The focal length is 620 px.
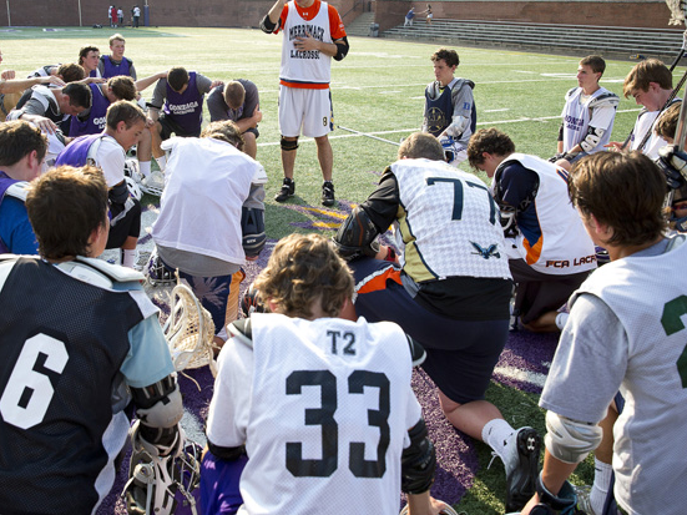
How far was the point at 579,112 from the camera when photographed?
749 centimetres

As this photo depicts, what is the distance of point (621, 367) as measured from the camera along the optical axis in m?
2.17

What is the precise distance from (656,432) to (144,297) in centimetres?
185

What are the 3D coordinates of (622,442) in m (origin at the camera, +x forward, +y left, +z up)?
(2.32, -1.00, -0.66)

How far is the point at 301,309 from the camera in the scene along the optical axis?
2.16 m

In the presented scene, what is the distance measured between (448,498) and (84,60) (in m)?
8.28

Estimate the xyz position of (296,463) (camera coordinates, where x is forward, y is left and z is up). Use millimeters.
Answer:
(1779, 138, -592)

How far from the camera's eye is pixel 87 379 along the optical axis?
6.74 feet

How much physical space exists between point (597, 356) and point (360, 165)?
759 cm

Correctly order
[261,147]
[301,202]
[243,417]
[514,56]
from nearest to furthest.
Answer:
1. [243,417]
2. [301,202]
3. [261,147]
4. [514,56]

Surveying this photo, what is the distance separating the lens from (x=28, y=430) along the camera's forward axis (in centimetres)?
198

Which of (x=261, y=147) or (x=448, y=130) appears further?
(x=261, y=147)

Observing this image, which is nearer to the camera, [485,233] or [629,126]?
[485,233]

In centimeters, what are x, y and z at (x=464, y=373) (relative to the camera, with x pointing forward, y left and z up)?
(356, -68, -65)

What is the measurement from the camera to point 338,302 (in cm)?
222

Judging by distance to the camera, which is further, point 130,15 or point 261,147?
point 130,15

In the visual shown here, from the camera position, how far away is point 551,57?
1166 inches

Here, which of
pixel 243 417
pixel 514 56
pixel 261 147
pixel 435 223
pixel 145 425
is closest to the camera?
pixel 243 417

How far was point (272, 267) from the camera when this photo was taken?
220 centimetres

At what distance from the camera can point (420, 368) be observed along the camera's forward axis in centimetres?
415

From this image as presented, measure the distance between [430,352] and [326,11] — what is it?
5543 millimetres

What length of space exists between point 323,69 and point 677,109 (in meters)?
4.55

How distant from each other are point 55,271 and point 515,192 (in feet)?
10.7
